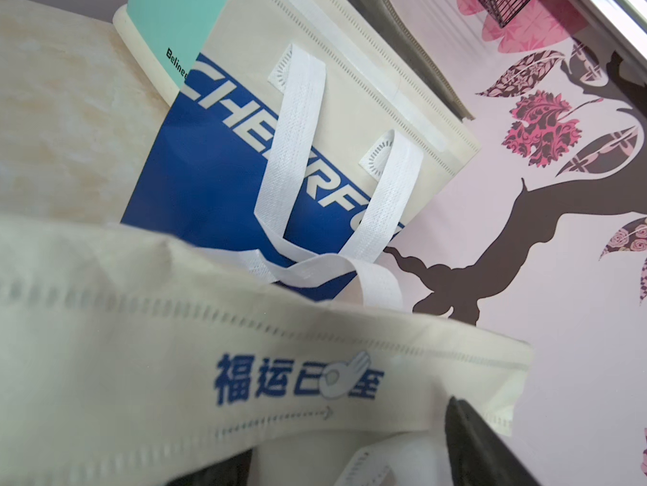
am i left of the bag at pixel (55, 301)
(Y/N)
N
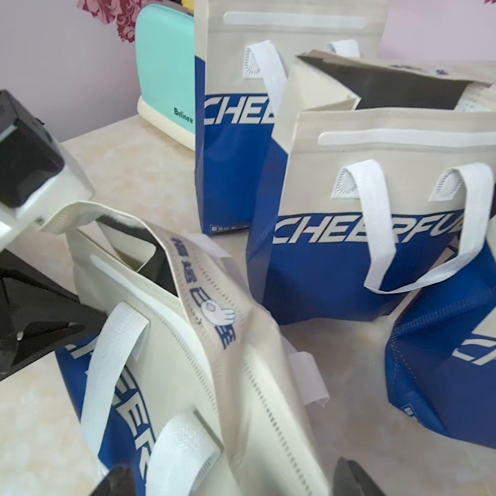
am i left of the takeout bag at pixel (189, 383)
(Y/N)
N
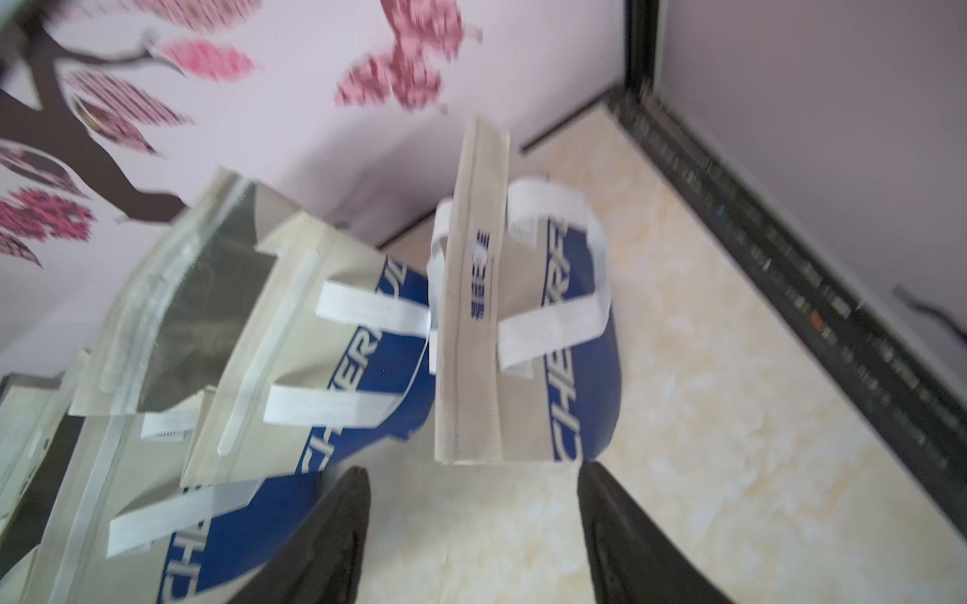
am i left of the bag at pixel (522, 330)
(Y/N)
Y
